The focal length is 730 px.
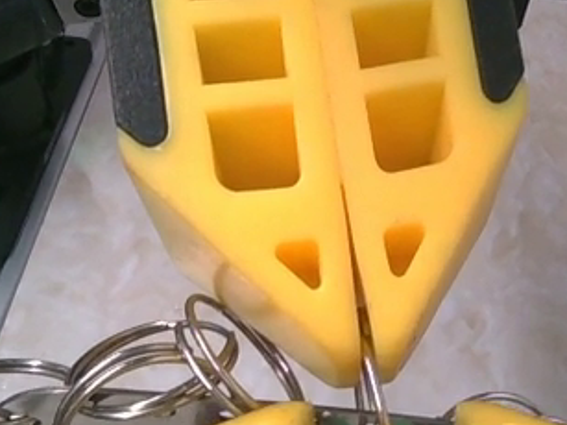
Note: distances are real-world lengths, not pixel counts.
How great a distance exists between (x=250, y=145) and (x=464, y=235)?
2.9 cm

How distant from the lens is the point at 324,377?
3.70 inches

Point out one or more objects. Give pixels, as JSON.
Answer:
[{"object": "wire", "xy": [373, 388]}]

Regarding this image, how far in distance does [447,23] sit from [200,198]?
0.121 feet

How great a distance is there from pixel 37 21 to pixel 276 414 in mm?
365

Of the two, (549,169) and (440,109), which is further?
(549,169)

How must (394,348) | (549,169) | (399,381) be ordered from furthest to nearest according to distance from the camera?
1. (549,169)
2. (399,381)
3. (394,348)

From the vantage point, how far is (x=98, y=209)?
46.7 cm

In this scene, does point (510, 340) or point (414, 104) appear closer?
point (414, 104)

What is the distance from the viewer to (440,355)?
414mm

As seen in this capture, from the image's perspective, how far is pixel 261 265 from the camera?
8.5cm

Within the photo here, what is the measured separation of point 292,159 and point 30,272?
372mm

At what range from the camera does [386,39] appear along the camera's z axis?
0.092 metres

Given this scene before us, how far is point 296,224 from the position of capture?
3.36 inches

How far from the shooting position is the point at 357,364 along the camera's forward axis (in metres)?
0.086

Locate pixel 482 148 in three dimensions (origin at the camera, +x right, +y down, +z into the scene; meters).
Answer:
(0.024, -0.008, 0.086)

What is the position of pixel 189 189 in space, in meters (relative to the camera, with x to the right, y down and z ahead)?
(-0.011, -0.003, 0.086)

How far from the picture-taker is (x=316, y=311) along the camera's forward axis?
0.085m
